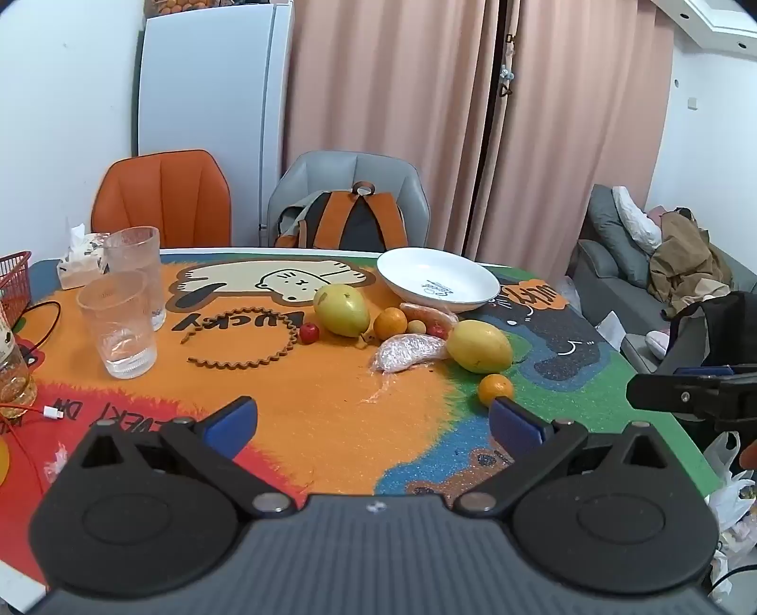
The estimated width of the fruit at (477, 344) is 5.8 centimetres.
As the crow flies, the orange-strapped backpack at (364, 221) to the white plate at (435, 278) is 38.3 centimetres.
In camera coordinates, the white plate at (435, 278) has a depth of 60.7 centimetres.
